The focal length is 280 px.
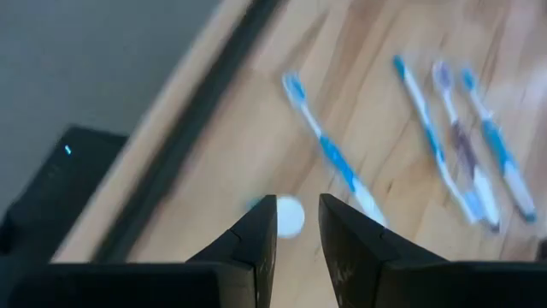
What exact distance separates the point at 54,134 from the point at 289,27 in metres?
1.07

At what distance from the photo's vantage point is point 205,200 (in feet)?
0.77

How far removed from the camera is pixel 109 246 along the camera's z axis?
202 mm

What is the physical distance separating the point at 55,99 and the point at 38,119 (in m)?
0.09

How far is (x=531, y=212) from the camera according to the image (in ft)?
0.95

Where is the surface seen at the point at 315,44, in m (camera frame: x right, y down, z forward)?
(0.040, -0.111, 0.272)

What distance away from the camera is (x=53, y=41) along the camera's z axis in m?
1.01

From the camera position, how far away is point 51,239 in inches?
18.94

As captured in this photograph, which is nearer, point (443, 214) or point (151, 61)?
point (443, 214)

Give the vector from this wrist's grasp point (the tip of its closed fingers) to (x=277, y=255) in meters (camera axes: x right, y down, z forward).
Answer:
(-0.008, 0.066, 0.129)

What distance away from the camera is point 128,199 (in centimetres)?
21.0

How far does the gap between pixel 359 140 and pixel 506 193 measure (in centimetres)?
17.5

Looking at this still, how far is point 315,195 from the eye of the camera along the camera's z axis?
252mm

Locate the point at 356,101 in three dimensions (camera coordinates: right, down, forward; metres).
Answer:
(0.080, -0.054, 0.273)

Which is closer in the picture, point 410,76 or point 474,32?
point 410,76

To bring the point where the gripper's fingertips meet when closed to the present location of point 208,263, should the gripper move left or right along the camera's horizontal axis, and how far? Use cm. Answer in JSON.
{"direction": "left", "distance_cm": 1.9}

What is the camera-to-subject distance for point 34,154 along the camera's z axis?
3.128ft

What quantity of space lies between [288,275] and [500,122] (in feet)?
0.93

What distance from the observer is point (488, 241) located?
28.1 cm

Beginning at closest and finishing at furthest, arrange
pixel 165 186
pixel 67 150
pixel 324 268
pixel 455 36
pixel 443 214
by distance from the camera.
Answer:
pixel 165 186 → pixel 324 268 → pixel 443 214 → pixel 455 36 → pixel 67 150

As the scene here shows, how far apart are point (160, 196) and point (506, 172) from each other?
0.34 meters

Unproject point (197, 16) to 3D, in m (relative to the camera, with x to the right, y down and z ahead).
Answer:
(-0.310, -0.560, 1.101)

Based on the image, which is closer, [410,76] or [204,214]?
[204,214]

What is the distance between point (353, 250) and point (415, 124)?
248 millimetres

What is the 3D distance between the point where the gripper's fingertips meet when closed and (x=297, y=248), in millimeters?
147

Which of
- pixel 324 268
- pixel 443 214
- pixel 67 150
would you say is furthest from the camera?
pixel 67 150

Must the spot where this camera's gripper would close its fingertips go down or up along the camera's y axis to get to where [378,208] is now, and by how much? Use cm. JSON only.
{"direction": "down", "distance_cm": 3.0}
